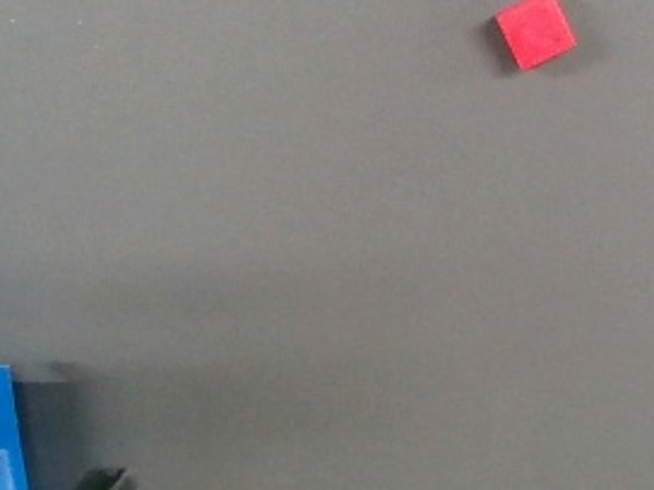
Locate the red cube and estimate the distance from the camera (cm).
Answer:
[534, 32], 52.2 cm

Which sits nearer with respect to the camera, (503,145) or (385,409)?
(503,145)

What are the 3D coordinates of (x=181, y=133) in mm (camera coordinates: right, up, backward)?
(-91, 72, -606)

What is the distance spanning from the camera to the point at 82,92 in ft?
1.998

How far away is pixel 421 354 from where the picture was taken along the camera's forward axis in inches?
24.39

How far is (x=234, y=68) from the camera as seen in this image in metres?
0.590

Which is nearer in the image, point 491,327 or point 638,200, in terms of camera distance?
point 638,200

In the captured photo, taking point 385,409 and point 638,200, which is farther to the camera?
point 385,409

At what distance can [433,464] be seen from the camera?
63.9 cm

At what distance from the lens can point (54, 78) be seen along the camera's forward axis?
60.9 cm

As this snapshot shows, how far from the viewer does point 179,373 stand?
25.56 inches

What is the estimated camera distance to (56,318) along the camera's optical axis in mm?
652

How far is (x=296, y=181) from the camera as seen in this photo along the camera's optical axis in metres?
0.602

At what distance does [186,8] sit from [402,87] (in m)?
0.143

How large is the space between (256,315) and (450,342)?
5.09 inches

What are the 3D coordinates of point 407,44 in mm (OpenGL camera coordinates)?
(50, 125, -568)

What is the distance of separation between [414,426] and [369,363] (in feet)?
0.175

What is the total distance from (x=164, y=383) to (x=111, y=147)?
6.38 inches
